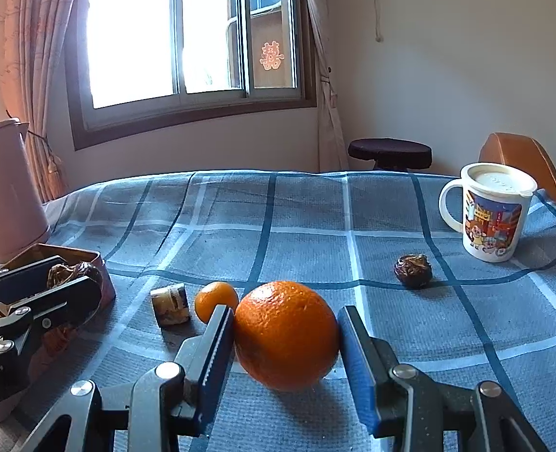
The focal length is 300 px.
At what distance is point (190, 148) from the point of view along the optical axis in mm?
1483

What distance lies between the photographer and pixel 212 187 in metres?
0.434

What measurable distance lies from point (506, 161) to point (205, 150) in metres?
1.465

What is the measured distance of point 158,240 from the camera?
37.3 centimetres

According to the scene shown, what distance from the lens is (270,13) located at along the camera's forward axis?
1833 millimetres

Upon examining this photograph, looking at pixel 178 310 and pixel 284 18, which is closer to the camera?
pixel 178 310

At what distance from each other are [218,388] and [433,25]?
8.423 feet

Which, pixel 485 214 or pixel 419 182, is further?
pixel 419 182

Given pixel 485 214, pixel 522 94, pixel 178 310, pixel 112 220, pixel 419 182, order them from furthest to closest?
pixel 522 94, pixel 112 220, pixel 419 182, pixel 485 214, pixel 178 310

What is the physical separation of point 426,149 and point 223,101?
1362 mm

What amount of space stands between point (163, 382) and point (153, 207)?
40.0 centimetres

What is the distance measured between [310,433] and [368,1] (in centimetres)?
276.5

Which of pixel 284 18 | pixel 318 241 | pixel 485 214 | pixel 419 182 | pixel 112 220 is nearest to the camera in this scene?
pixel 485 214

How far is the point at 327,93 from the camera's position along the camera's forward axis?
2.220 metres

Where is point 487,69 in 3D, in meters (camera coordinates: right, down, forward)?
(1.529, -1.166, 1.572)

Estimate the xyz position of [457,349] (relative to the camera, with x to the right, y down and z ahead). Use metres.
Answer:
(0.138, 0.094, 0.186)

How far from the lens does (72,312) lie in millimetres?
119

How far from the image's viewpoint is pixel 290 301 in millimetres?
109

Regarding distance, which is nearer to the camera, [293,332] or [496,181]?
[293,332]

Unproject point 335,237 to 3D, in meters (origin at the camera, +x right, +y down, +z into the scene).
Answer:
(0.070, 0.014, 0.361)

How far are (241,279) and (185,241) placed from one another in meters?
0.106

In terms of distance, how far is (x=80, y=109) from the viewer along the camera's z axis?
0.971 m

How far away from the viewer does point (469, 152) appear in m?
1.919
